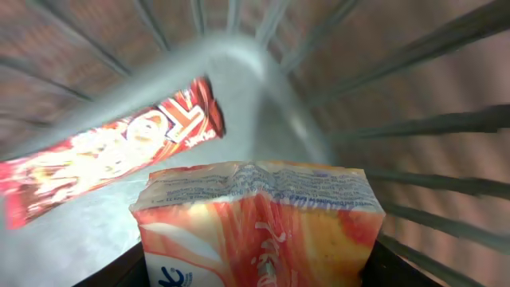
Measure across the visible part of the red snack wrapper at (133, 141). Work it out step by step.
Actual span ≈ 17.6 cm
Edge pixels: (4, 197), (217, 105)
Apparent span = √((217 − 4)² + (197 − 105)²) = 232 px
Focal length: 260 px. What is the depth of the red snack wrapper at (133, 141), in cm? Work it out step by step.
Distance = focal length × actual span / apparent span = 260 × 17.6 / 232 = 19.7 cm
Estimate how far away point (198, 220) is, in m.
0.067
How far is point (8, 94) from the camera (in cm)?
14.4
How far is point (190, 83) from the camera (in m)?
0.223
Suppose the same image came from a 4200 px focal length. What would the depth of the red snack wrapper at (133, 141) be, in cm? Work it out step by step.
Distance = focal length × actual span / apparent span = 4200 × 17.6 / 232 = 318.6 cm
